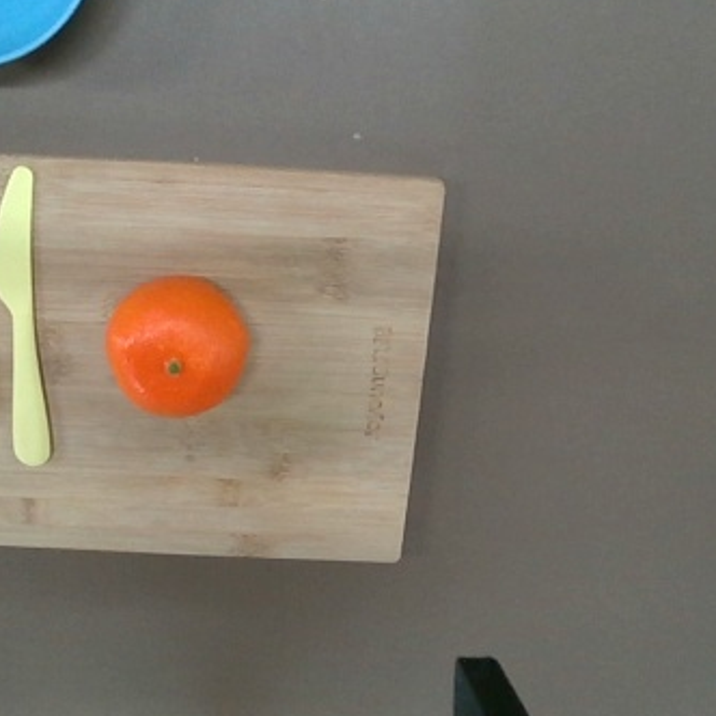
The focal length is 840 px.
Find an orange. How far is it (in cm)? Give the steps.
Pixel: (177, 331)
Edges: (106, 346), (249, 346)
Size in the image = 249 - 106 = 143 px
Real size ~ 7.4 cm
Depth = focal length * real size / size in the image = 840 * 7.4 / 143 = 43.5 cm
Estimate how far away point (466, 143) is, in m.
0.46
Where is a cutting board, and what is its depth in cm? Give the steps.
Pixel: (292, 471)
Edges: (136, 551), (159, 165)
Size in the image = sqrt((159 - 136)**2 + (551 - 165)**2) = 387 px
Real size ~ 23.5 cm
Depth = focal length * real size / size in the image = 840 * 23.5 / 387 = 51.0 cm
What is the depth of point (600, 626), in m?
0.56
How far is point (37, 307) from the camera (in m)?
0.47
